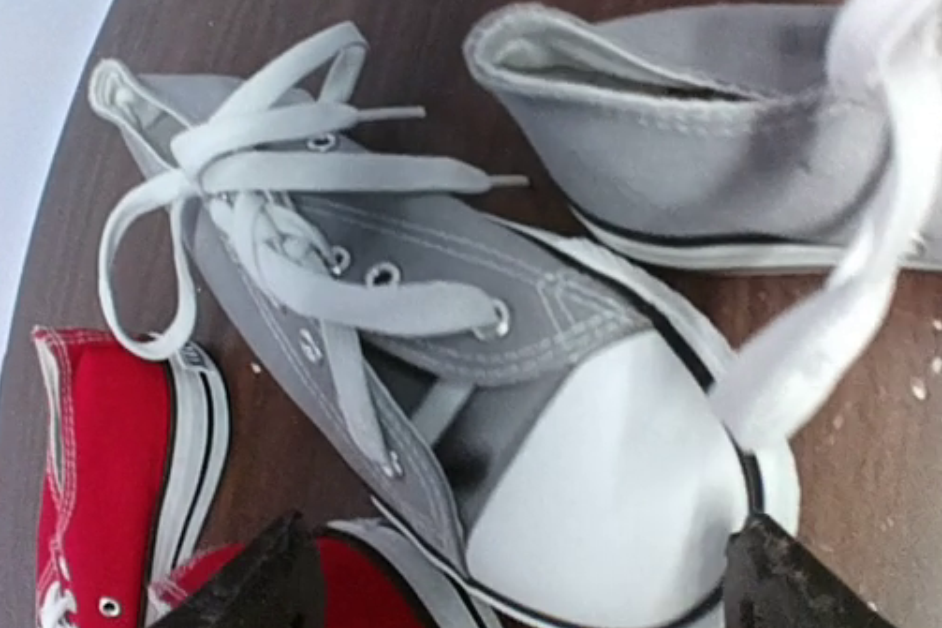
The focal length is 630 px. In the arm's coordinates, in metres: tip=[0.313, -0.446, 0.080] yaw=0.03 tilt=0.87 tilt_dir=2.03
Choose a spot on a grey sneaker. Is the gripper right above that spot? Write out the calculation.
Grey sneaker: at (502, 375)
Going straight down, the gripper lands at: (575, 533)
Offset right in the picture ≈ -0.014 m
Offset up in the picture ≈ 0.032 m
Picture right, in the arm's axes = (cos(yaw), sin(yaw)) = (cos(0.03), sin(0.03)) = (1.000, 0.030)
Picture up, in the arm's axes = (-sin(yaw), cos(yaw)) = (-0.030, 1.000)
Move = offset right × picture right + offset up × picture up = -0.014 × (1.000, 0.030) + 0.032 × (-0.030, 1.000) = (-0.015, 0.032) m
New position = tip + move = (0.313, -0.446) + (-0.015, 0.032) = (0.298, -0.414) m
Length of the move = √((-0.015)² + 0.032²) = 0.035 m
Lined up (within 0.02 m)? 0.035 ≥ 0.02, so no
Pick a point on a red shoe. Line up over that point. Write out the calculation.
Red shoe: at (139, 430)
Going straight down, the gripper lands at: (575, 533)
Offset right in the picture ≈ -0.160 m
Offset up in the picture ≈ 0.013 m
Picture right, in the arm's axes = (cos(yaw), sin(yaw)) = (cos(0.03), sin(0.03)) = (1.000, 0.030)
Picture up, in the arm's axes = (-sin(yaw), cos(yaw)) = (-0.030, 1.000)
Move = offset right × picture right + offset up × picture up = -0.160 × (1.000, 0.030) + 0.013 × (-0.030, 1.000) = (-0.160, 0.008) m
New position = tip + move = (0.313, -0.446) + (-0.160, 0.008) = (0.153, -0.438) m
Length of the move = √((-0.160)² + 0.008²) = 0.160 m
Already lined up (within 0.02 m)? 0.160 ≥ 0.02, so no
